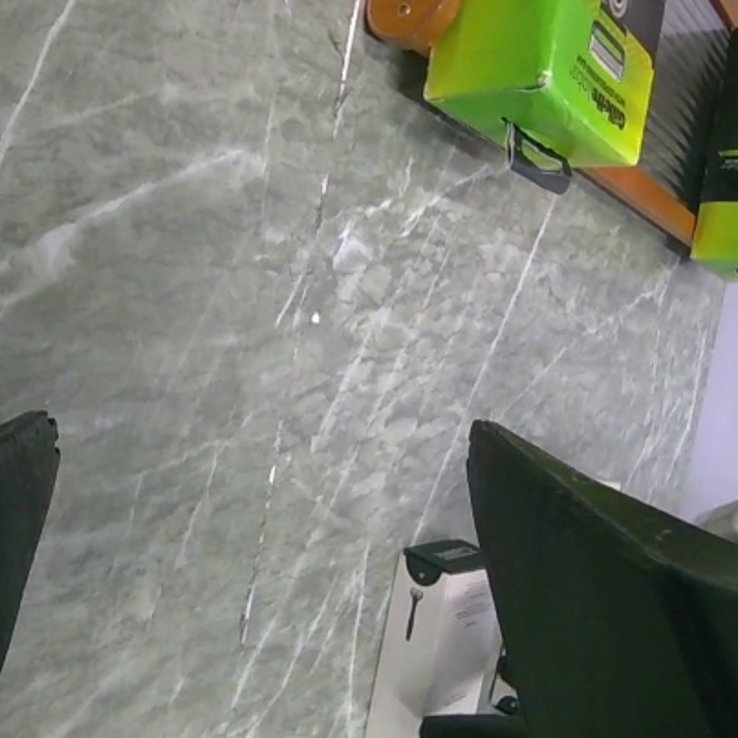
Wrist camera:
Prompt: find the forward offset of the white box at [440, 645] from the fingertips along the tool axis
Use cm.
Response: 3.3 cm

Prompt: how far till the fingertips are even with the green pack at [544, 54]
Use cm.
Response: 16.6 cm

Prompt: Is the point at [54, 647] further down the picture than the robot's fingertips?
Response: yes

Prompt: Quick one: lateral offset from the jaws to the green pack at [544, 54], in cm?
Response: right 9.6 cm

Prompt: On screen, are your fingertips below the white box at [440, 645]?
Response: no

